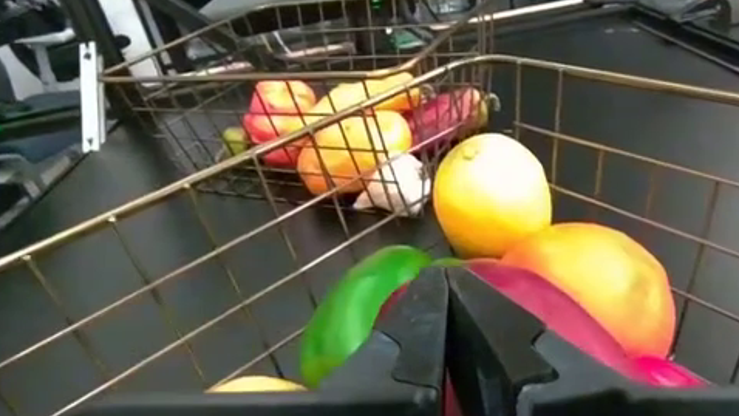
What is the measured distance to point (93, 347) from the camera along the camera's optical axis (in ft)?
1.071

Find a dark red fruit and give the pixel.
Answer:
(580, 316)

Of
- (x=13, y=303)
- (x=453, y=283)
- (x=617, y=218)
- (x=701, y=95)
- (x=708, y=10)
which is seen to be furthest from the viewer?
(x=708, y=10)

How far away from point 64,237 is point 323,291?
0.169 metres

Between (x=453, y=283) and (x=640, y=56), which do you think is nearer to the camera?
(x=453, y=283)

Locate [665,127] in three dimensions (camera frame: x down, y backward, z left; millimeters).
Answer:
(-68, -404, -251)

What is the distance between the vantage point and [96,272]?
15.73 inches

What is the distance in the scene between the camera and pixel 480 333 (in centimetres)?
7.4

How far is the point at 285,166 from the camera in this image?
46.4 centimetres

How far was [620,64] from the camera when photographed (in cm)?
53.8

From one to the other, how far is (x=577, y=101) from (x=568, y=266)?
1.136ft

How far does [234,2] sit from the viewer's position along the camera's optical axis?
43.60 inches

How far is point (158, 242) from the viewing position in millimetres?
421

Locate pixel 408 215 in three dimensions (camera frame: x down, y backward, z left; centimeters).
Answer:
(0.5, -36.9, -3.0)

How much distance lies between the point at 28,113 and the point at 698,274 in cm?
88.5

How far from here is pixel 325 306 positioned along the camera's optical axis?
0.207 metres

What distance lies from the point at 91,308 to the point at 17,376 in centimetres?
5.8

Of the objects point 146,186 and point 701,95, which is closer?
point 701,95
